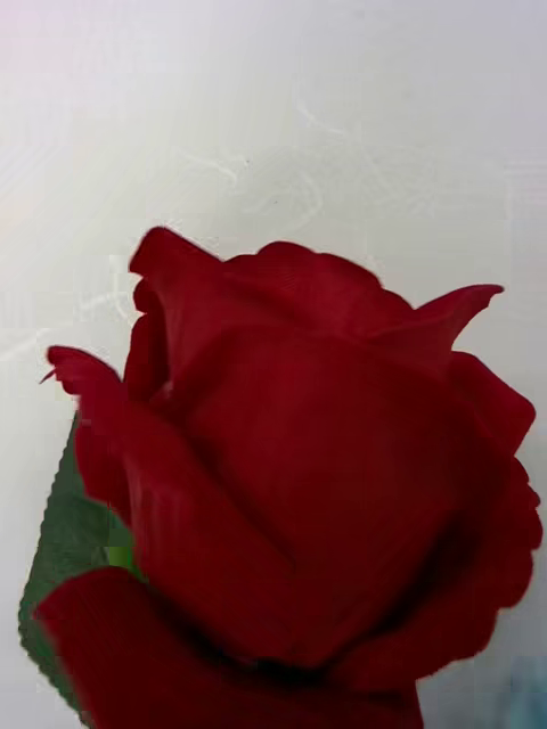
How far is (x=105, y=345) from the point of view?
12.2cm

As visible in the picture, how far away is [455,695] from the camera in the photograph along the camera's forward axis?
11.2cm

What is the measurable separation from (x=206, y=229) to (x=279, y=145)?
0.031 metres

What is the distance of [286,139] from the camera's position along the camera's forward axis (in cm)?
12.2

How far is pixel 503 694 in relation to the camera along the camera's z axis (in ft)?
0.367

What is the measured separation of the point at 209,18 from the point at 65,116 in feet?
0.162

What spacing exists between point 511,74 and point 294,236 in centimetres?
7.3

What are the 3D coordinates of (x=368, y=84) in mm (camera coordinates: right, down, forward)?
(27, -77, 121)

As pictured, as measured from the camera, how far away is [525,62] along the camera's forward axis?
4.69 inches

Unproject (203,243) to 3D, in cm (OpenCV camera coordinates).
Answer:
(-1.9, -3.3, 12.2)

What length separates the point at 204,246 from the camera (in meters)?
0.122

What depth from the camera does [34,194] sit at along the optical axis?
0.126 metres

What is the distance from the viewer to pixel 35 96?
0.127 m

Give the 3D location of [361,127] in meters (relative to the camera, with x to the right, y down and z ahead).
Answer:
(0.025, -0.065, 0.121)

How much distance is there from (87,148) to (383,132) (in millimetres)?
83

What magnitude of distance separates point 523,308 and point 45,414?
0.432 feet

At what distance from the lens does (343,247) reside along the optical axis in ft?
0.393

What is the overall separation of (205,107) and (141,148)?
0.070ft
